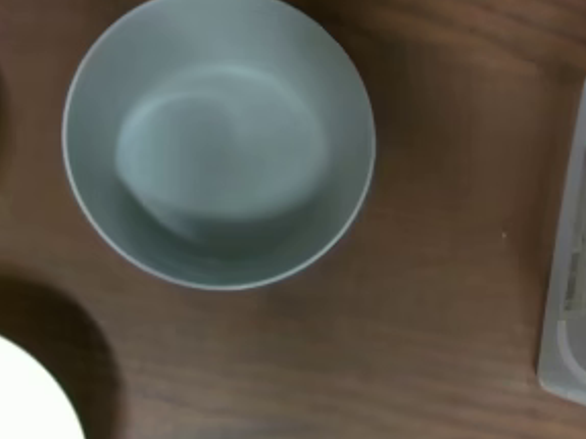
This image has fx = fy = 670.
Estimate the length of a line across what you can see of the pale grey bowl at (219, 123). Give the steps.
Physical span ≈ 12.1 cm
Edge pixels: (64, 138), (374, 138)
Span in the image = 374 − 64 = 310 px
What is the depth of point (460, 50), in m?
0.323
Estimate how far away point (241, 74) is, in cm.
30.1
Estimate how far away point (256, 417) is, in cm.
29.7
